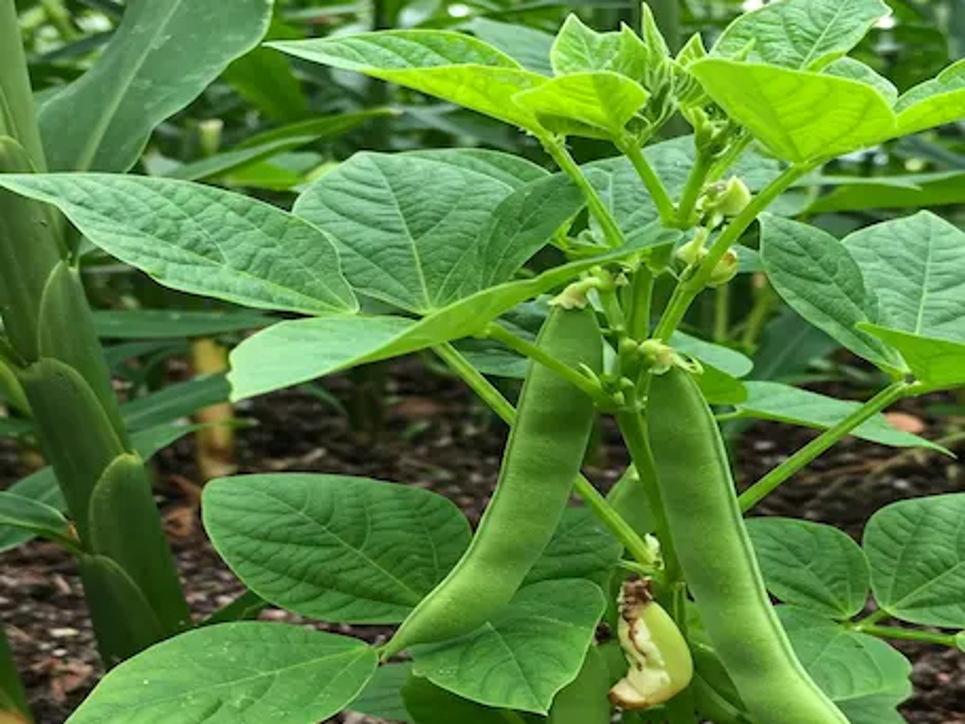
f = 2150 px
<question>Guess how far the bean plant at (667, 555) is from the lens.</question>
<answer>0.608 meters</answer>
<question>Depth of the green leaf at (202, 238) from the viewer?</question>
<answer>0.532 meters</answer>
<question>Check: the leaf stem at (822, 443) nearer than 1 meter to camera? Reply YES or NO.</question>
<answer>YES</answer>
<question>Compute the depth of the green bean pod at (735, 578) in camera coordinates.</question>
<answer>0.561 meters</answer>
